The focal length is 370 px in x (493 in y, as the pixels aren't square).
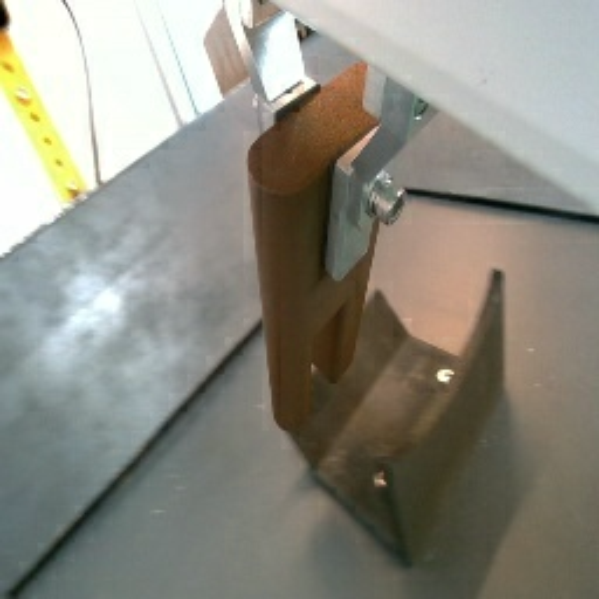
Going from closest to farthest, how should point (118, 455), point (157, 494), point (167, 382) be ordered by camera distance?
point (157, 494) < point (118, 455) < point (167, 382)

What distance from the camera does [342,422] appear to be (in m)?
0.274

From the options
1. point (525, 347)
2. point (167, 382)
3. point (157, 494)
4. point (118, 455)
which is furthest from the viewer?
point (167, 382)

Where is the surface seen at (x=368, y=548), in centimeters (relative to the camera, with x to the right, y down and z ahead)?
(4.6, 11.2, 22.1)

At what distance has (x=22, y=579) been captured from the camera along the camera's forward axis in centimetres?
28.8

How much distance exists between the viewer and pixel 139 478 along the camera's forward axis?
32.2cm

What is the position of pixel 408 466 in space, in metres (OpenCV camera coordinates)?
(0.057, 0.061, 0.181)

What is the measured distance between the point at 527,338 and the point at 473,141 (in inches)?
8.00

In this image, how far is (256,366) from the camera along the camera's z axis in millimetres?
363

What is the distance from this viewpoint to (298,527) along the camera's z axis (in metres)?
0.245

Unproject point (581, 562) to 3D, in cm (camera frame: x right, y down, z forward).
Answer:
(14.5, 9.8, 18.3)

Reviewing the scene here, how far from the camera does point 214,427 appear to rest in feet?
1.083

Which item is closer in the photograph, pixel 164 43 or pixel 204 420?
pixel 204 420

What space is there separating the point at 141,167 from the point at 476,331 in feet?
1.196

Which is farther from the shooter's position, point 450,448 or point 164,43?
point 164,43

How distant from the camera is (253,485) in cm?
27.7

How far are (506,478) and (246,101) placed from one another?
41.7cm

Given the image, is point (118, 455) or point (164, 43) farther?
point (164, 43)

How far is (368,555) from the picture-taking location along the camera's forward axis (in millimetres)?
218

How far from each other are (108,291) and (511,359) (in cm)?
36.1

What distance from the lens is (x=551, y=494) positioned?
8.09 inches

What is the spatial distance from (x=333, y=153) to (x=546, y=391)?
8.35 inches

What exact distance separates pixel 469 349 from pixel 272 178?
0.150 metres
